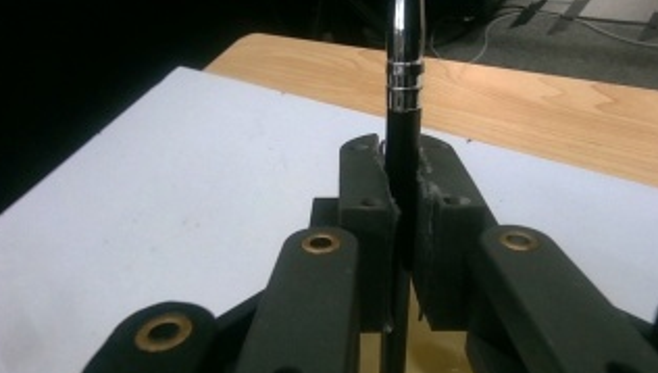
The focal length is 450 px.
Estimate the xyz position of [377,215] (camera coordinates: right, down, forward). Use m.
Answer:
(0.009, 0.005, 0.082)

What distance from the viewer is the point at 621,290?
0.21 metres

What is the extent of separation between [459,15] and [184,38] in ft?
3.12

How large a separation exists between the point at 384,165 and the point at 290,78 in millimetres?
414

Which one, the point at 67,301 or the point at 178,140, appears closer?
the point at 67,301

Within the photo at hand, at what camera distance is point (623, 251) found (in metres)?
0.22

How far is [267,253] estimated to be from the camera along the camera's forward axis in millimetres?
312

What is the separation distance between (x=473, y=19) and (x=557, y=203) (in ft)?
4.71

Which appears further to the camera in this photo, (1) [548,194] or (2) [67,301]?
(2) [67,301]

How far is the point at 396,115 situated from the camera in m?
0.10

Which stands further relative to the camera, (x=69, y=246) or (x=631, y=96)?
(x=69, y=246)

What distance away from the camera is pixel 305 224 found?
0.32m

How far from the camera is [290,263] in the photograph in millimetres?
71

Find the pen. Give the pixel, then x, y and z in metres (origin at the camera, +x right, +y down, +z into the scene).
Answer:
(402, 71), at (0.015, -0.023, 0.092)

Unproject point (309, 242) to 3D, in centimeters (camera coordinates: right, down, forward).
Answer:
(-0.3, 1.0, 7.8)

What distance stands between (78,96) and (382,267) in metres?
0.91

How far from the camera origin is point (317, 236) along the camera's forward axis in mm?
78

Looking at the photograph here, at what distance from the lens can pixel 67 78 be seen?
0.83 metres
